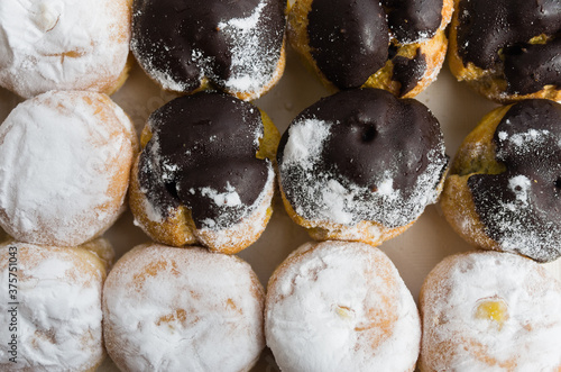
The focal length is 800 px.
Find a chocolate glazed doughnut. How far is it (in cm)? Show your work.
Location: (360, 165)
Edge pixels: (282, 192), (441, 138)
Apparent span = √((441 − 282)² + (192 − 138)²) = 168 px
Physical span ≈ 8.2 cm
Depth = focal length × physical span ÷ apparent span = 800 × 8.2 ÷ 168 = 39.0 cm
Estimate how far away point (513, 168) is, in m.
0.393
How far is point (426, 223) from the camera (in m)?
0.439
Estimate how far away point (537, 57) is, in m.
0.397
